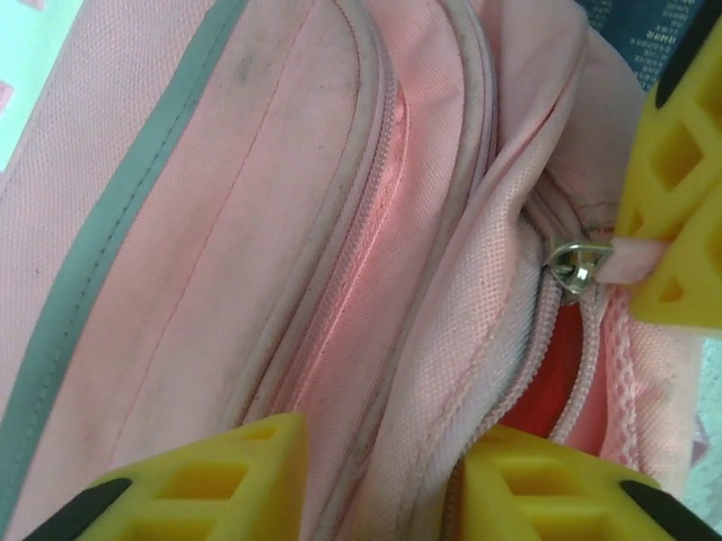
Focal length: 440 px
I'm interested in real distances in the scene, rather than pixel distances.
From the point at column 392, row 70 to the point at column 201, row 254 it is 69 mm.
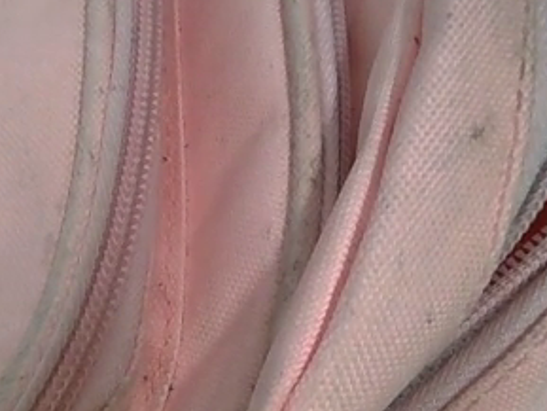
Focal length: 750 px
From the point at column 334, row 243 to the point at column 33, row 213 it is 57 mm.
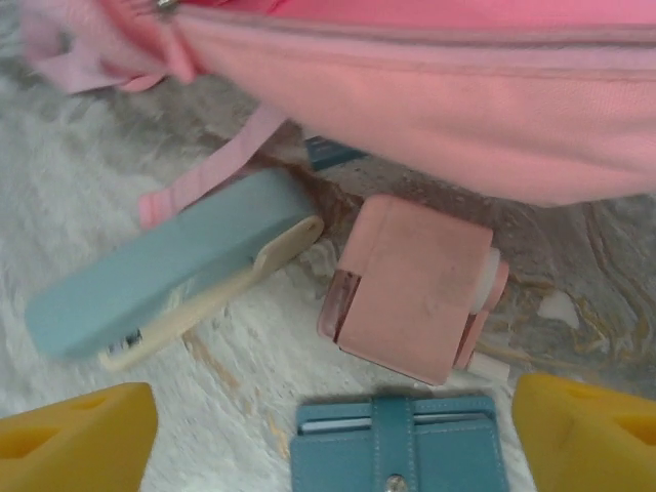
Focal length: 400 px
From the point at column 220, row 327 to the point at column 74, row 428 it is 172 mm.
